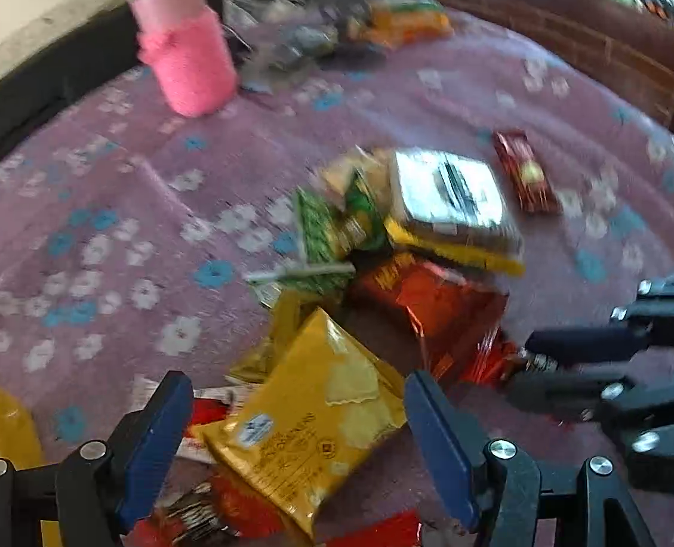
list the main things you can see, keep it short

colorful packets, flowery cloth, gripper fingers

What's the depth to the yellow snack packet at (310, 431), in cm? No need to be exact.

12

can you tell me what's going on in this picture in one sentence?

dark gripper fingers are reaching over a purple flowery cloth scattered with colorful shiny packets.

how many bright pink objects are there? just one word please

one

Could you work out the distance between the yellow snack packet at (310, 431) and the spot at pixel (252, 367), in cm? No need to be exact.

4

